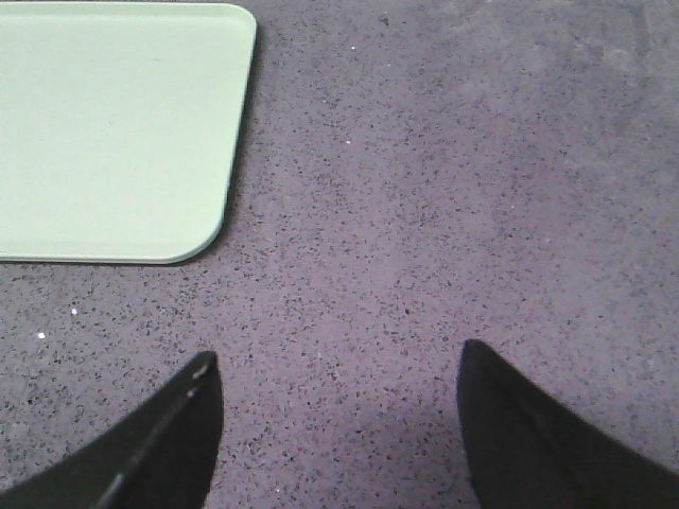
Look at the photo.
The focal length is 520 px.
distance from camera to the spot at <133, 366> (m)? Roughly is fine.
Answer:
~0.30 m
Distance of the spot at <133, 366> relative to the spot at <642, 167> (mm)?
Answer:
~361 mm
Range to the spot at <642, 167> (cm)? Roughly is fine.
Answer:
~37 cm
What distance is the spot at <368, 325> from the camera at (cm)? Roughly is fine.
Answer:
~31 cm
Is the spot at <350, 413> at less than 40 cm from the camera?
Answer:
yes
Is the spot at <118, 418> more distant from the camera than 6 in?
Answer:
yes
